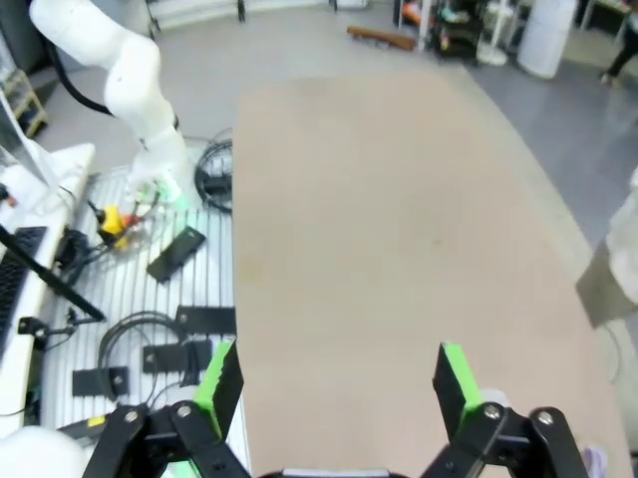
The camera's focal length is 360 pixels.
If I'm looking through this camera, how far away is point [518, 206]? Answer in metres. Close to 0.650 metres.
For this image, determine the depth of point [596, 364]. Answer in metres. Roughly 0.466 metres.
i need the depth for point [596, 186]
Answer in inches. Roughly 69.8 inches.
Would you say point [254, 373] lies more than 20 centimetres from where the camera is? Yep.
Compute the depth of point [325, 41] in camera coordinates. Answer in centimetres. I'd estimate 272.0 centimetres.
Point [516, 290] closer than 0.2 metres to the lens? Nope.
